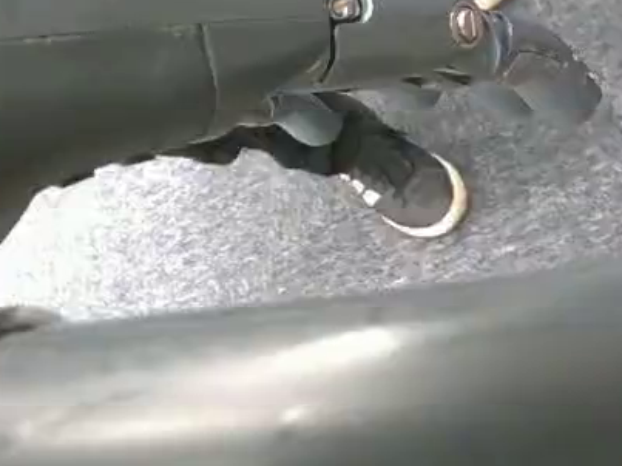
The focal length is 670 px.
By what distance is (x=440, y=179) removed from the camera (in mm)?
657

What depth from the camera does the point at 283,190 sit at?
2.716 feet

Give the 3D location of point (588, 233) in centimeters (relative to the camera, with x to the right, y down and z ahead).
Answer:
(24.1, 0.0, 55.3)

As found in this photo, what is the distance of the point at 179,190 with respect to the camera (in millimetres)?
965

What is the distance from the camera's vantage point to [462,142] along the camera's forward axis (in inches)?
26.67

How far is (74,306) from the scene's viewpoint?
104.3cm

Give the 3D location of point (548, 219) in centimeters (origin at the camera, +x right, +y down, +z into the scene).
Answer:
(21.5, -1.2, 58.2)

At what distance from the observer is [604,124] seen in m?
0.575

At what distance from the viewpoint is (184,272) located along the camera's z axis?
89.8cm

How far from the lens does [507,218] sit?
61.5 centimetres

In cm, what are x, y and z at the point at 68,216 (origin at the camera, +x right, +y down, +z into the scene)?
(-38.8, -2.4, 114.2)

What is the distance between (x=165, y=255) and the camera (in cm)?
93.8
